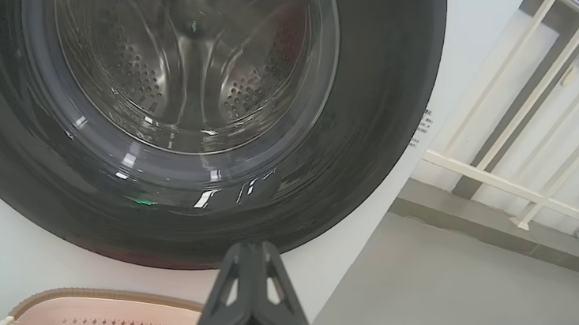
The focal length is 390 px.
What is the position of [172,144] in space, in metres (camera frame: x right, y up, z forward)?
(-0.140, 0.021, 0.461)

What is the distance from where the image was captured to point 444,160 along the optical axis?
1492 mm

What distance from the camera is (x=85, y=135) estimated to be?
41.7cm

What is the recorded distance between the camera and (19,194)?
0.40 m

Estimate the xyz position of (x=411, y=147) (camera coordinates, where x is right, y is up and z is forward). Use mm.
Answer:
(140, 16, 457)

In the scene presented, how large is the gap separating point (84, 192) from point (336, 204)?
0.29 meters

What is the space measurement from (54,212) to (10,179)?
5.6 centimetres

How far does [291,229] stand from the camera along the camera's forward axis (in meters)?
0.46

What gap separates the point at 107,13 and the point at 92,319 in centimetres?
37.1

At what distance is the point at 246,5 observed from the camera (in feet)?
1.39

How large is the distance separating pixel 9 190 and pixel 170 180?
17.3 cm

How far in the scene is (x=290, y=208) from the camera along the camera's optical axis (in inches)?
18.59

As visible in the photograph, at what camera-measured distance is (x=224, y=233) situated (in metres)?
0.46

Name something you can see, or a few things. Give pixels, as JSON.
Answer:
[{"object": "perforated steel drum", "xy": [186, 45]}]

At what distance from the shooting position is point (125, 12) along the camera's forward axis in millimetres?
404
